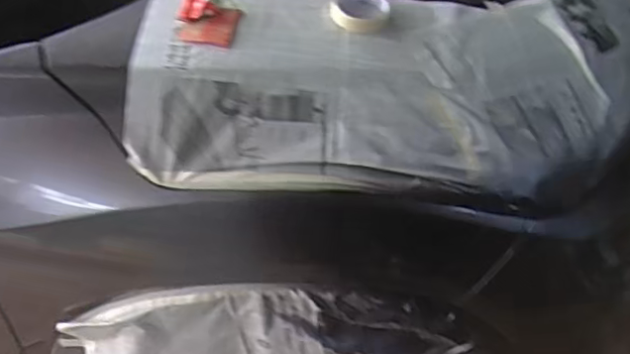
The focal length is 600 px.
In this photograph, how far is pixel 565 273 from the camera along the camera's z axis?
1.28 metres

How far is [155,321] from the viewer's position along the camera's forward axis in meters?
0.91

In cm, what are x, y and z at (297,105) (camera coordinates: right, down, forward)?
(-2.4, -9.8, 82.1)

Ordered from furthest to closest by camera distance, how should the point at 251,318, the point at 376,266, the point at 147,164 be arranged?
1. the point at 376,266
2. the point at 251,318
3. the point at 147,164

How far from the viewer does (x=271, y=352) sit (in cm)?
95.7

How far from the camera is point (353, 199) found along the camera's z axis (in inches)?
40.08

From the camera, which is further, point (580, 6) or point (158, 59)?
point (580, 6)

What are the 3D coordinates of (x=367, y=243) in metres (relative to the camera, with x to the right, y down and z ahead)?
(0.089, 0.113, 1.021)

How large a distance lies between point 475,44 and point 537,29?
115mm

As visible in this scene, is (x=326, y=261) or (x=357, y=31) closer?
(x=357, y=31)

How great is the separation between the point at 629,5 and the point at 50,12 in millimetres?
975

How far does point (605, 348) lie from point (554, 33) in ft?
2.62

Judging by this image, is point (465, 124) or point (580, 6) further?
point (580, 6)

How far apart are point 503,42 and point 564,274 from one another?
611 millimetres

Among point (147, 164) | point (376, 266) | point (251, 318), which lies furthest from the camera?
point (376, 266)

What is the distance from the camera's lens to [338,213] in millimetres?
1030

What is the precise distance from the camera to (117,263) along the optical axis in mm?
1020

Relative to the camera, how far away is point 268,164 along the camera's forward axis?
0.80m

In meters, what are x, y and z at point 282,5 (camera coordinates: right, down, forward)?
(-0.048, -0.256, 0.889)

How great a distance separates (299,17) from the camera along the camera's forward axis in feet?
2.87

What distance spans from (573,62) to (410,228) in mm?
362

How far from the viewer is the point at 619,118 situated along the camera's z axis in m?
0.93

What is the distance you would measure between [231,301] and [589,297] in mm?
817
